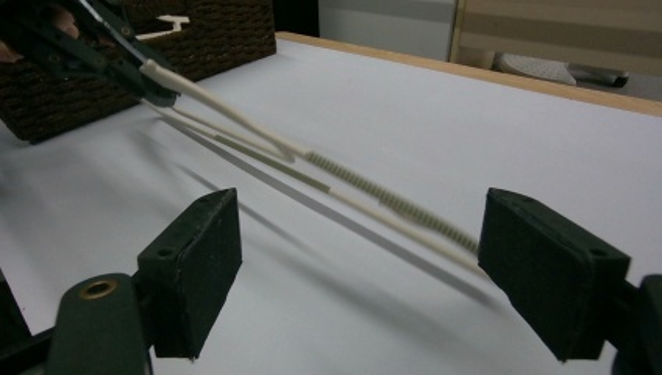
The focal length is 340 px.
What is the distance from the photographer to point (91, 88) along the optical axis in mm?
395

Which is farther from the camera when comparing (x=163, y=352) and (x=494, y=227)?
(x=494, y=227)

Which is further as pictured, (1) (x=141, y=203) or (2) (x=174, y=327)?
(1) (x=141, y=203)

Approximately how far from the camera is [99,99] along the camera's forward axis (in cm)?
40.5

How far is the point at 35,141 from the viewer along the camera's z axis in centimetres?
38.1

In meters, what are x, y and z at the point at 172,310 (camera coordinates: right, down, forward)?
(-0.031, 0.024, 0.066)

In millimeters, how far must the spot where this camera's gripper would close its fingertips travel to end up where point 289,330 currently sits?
113

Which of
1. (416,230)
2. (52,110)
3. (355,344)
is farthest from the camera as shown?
(52,110)

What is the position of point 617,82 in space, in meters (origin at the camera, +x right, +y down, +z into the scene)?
(1.465, -0.536, 1.719)

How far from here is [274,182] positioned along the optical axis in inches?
11.82

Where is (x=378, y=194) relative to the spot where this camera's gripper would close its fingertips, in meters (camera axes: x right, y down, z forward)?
(0.029, -0.001, 0.156)

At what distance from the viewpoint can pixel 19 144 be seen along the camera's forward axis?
1.252ft

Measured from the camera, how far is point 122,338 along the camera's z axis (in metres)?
0.050

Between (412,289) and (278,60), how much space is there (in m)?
0.462

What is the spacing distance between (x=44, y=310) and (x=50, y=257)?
50 millimetres

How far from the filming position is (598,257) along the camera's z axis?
0.066m

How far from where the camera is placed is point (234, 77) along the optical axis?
0.503 meters

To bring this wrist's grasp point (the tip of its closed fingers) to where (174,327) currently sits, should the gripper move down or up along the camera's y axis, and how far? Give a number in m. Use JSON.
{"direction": "down", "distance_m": 0.021}

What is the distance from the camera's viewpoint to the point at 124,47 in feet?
0.751

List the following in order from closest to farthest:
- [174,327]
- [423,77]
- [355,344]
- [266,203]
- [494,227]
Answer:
[174,327] < [494,227] < [355,344] < [266,203] < [423,77]

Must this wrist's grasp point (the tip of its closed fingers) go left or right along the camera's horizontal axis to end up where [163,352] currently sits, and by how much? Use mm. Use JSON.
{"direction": "left", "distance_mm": 43}

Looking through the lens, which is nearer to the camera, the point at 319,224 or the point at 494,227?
the point at 494,227

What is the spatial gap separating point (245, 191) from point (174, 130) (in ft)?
0.509

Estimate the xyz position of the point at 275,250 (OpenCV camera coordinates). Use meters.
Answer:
(-0.038, 0.045, 0.238)

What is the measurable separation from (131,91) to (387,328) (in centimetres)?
22.5

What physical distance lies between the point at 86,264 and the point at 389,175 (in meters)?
0.239

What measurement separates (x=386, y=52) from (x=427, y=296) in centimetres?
51.5
